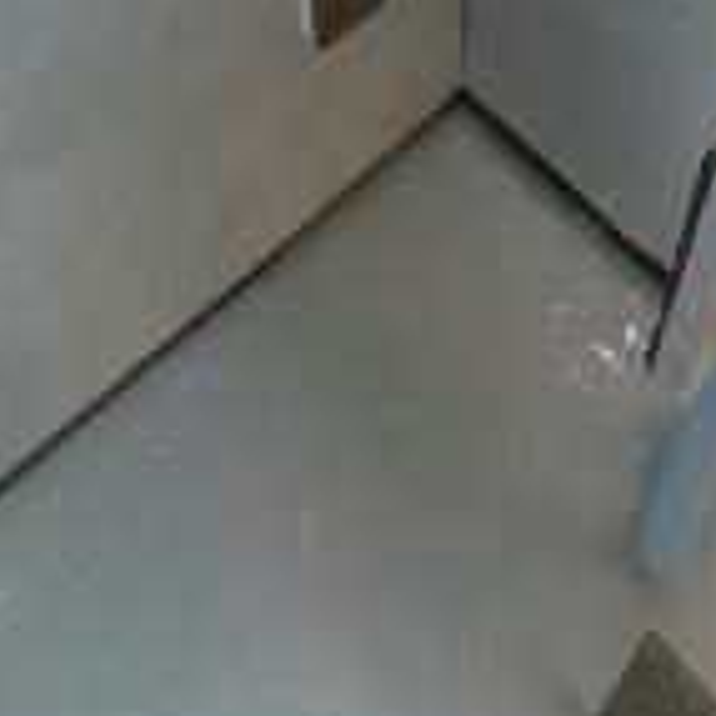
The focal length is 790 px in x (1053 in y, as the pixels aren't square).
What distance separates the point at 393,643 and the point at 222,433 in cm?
9.9

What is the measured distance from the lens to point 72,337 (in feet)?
1.087

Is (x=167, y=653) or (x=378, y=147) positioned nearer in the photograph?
(x=167, y=653)

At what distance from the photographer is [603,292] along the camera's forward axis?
1.146 feet

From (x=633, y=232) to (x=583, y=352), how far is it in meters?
0.051

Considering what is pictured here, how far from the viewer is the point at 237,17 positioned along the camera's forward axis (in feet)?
1.152

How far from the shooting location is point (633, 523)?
0.981 ft

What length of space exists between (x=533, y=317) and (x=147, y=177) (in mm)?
172

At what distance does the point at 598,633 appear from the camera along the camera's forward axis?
0.925 ft

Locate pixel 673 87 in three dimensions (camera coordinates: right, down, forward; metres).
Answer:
(0.142, -0.092, 0.337)

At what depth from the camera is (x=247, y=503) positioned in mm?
319

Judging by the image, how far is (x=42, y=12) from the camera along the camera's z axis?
319mm

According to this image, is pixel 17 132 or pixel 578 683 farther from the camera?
pixel 17 132

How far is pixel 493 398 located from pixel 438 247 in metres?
0.068

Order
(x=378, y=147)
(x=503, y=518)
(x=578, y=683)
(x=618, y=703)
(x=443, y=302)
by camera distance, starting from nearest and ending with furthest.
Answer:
(x=618, y=703)
(x=578, y=683)
(x=503, y=518)
(x=443, y=302)
(x=378, y=147)

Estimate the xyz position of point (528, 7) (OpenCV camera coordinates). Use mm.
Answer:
(85, -132, 380)

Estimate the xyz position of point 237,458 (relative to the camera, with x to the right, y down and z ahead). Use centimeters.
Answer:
(-4.8, 3.0, 32.8)

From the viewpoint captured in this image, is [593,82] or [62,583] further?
[593,82]

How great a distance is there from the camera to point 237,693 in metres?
0.286

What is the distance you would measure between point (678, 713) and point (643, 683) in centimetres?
1.2

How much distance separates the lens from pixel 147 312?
13.51 inches

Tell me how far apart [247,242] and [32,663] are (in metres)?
0.152

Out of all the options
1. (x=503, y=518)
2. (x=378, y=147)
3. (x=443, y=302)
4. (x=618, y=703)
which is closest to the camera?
(x=618, y=703)
